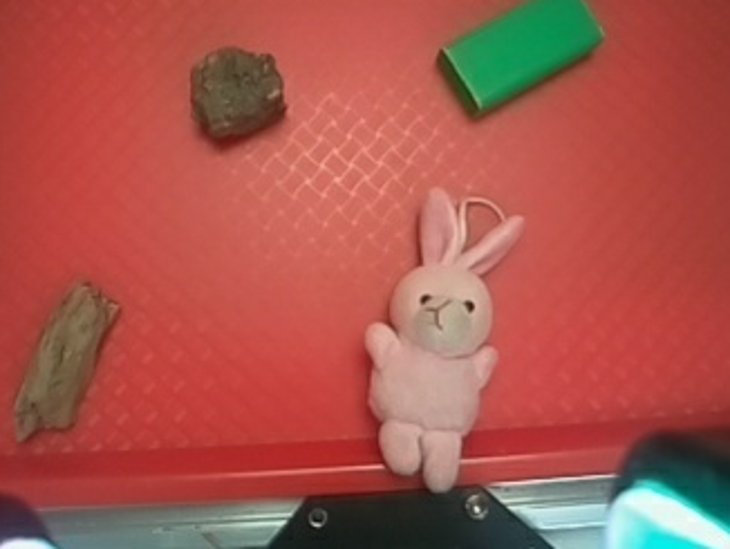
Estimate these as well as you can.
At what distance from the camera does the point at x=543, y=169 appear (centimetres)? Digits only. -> 30.6
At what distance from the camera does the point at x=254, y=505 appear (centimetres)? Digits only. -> 29.1
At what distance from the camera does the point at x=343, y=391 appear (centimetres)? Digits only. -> 29.5
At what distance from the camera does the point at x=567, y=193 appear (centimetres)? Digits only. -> 30.5
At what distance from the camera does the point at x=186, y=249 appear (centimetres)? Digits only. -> 29.8
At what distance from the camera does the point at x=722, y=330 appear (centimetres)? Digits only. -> 30.2
